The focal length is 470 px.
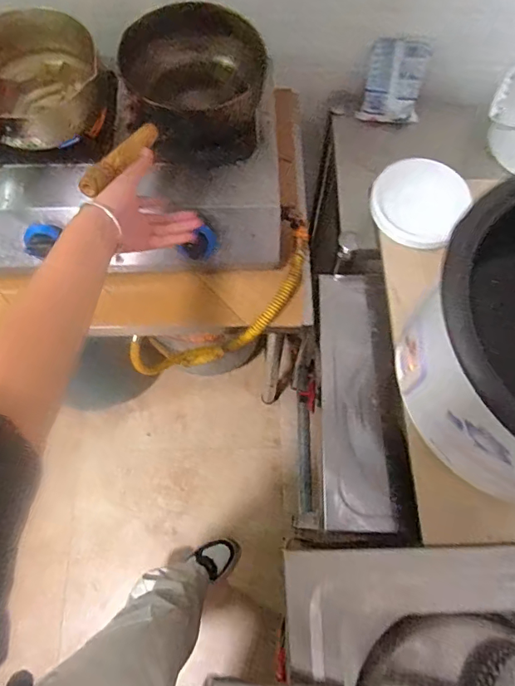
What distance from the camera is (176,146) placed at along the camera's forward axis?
708 millimetres

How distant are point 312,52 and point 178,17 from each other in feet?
1.014

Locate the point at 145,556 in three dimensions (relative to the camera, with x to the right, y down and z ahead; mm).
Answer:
(-309, 590, 1314)

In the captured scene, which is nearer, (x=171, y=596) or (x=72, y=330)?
(x=72, y=330)

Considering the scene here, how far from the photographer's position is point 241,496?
1.371 m

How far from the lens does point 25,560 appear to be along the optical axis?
1269 millimetres

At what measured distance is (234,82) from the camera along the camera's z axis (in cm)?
73.0

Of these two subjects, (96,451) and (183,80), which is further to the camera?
(96,451)

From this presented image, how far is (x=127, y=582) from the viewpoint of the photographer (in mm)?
1292

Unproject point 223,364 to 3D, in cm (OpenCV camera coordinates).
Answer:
(-10.3, 6.3, 142.0)

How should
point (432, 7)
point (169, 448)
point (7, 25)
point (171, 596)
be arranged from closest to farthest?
point (7, 25) < point (432, 7) < point (171, 596) < point (169, 448)

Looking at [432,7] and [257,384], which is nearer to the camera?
[432,7]

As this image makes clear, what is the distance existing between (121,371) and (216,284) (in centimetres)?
72.7

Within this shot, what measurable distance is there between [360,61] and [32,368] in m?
0.798

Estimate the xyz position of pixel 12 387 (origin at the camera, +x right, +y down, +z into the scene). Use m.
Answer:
(-0.196, 0.036, 0.380)

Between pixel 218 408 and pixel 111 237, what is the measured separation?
0.996m

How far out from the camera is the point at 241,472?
139.4cm

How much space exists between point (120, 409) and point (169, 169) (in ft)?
2.936

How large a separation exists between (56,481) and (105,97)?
1037mm

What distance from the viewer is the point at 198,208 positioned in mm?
684

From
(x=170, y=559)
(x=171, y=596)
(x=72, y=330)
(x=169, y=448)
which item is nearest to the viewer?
(x=72, y=330)

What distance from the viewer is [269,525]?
4.415 feet

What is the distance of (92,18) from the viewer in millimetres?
907
